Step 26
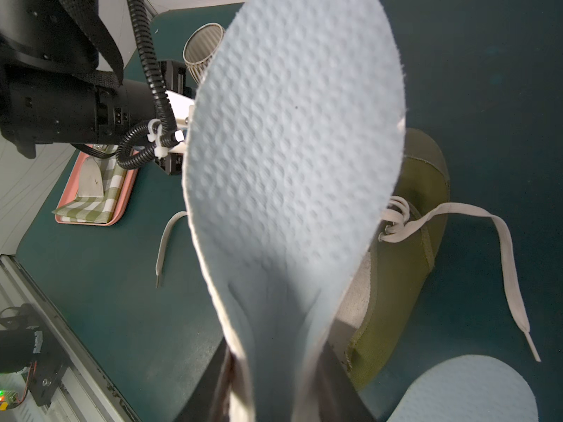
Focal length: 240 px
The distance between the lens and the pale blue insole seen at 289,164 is 75 mm.
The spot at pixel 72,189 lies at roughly 524 mm from the camera.
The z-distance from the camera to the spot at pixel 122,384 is 329 mm.
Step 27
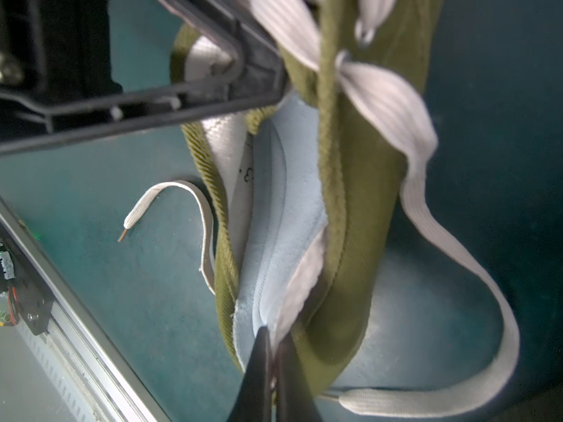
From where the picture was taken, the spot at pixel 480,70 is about 119 mm away.
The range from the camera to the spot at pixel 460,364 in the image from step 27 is 135 mm.
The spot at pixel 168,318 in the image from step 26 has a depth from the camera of 342 mm.
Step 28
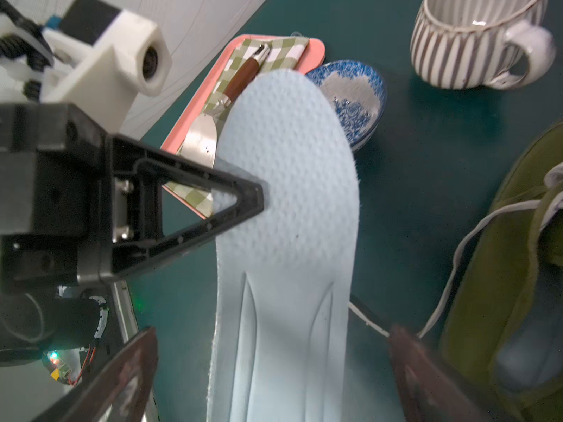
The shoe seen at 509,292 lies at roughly 173 mm from the camera.
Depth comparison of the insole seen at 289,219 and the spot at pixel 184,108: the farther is the spot at pixel 184,108.
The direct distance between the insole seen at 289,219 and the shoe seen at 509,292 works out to 164 mm.
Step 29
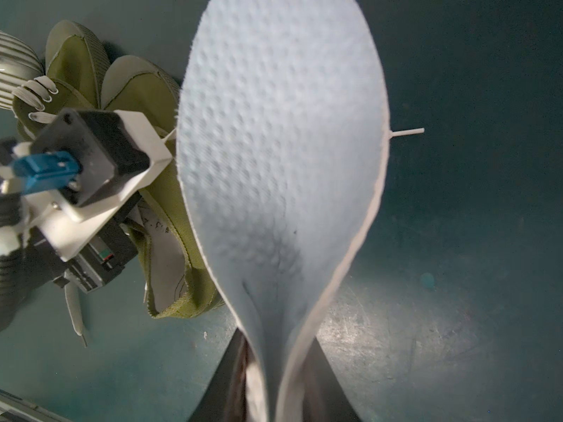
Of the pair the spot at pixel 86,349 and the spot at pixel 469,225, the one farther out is the spot at pixel 86,349.
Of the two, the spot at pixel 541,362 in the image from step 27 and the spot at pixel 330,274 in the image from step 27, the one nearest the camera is the spot at pixel 330,274 in the image from step 27.
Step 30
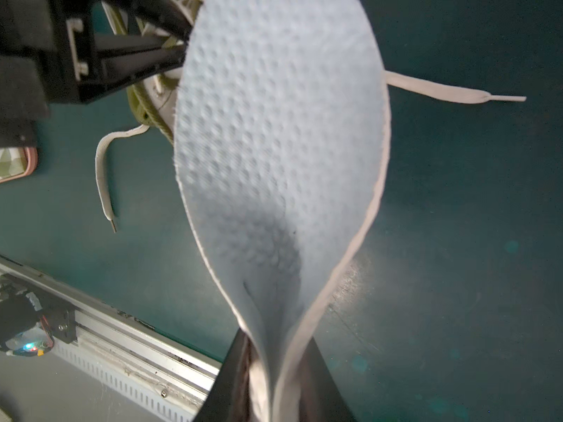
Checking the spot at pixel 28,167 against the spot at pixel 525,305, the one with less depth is the spot at pixel 525,305.
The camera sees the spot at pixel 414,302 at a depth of 231 mm.
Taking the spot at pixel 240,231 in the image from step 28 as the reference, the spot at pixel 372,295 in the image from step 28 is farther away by 110 mm.
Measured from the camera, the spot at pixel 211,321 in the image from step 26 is 320 mm away.
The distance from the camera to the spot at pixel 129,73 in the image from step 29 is 228 mm.
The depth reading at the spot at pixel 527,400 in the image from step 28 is 150 mm.
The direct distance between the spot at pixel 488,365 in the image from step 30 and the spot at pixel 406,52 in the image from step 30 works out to 263 mm.
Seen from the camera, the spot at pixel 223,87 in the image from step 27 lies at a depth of 63 mm.
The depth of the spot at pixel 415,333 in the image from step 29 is 186 mm.
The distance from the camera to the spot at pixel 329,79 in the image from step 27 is 61 mm.
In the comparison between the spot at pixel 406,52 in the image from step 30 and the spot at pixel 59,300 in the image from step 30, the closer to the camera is the spot at pixel 406,52 in the image from step 30.
